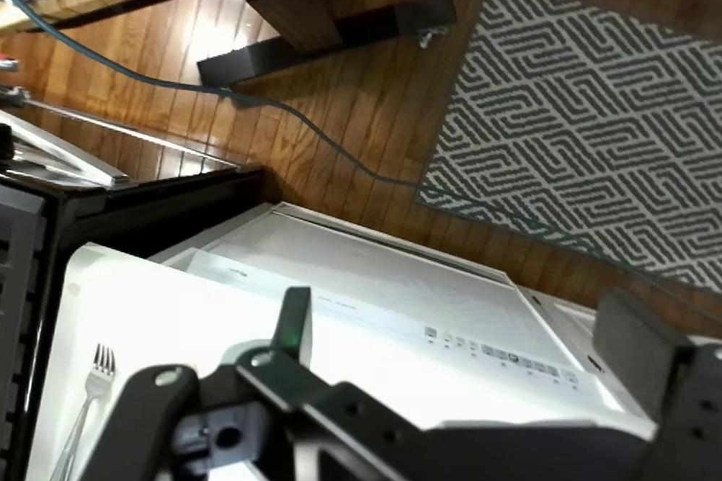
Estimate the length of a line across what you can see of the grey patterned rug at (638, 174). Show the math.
Actual span ≈ 53.4 cm
Opposite edges: (613, 260), (681, 34)
Apparent span = √((681 − 613)² + (260 − 34)²) = 236 px
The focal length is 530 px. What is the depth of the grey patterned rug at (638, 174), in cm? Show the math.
Depth = focal length × actual span ÷ apparent span = 530 × 53.4 ÷ 236 = 119.9 cm
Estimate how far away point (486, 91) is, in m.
1.26
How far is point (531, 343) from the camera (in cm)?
74.8
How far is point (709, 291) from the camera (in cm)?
128.9
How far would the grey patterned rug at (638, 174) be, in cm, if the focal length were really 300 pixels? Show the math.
Depth = focal length × actual span ÷ apparent span = 300 × 53.4 ÷ 236 = 67.9 cm
